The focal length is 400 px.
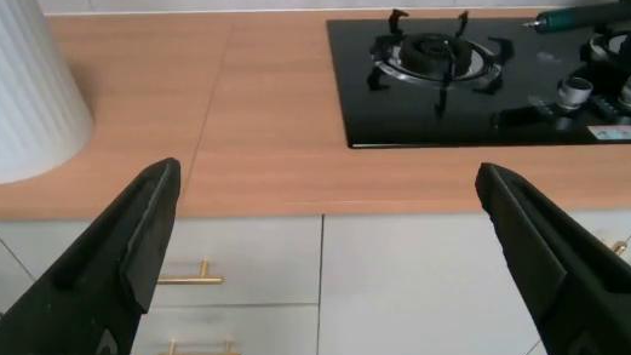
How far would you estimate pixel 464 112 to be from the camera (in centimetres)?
58.0

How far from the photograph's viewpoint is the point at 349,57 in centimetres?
69.1

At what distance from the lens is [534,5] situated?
2.988 feet

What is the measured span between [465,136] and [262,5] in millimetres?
561

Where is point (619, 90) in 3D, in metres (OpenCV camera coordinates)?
(0.477, -0.137, 0.641)

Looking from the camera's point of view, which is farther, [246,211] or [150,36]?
[150,36]

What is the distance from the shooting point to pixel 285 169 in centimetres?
48.3

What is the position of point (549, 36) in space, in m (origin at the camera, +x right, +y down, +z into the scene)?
(0.447, -0.270, 0.780)

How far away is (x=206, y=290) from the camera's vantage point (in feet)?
1.93

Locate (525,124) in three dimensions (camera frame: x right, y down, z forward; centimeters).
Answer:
(29.2, -7.4, 56.8)

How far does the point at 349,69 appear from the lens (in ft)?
2.16

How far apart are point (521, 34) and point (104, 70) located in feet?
2.52

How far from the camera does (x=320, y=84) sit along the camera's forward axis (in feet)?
2.07

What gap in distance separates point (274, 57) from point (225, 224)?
0.35 metres

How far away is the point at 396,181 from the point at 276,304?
0.979 ft

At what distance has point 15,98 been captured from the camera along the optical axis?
0.41 meters

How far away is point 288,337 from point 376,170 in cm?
40.4

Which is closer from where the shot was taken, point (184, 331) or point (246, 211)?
point (246, 211)

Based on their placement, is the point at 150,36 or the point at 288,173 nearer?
the point at 288,173

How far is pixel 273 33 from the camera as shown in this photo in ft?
2.55

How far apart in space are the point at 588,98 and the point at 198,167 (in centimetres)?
58.6
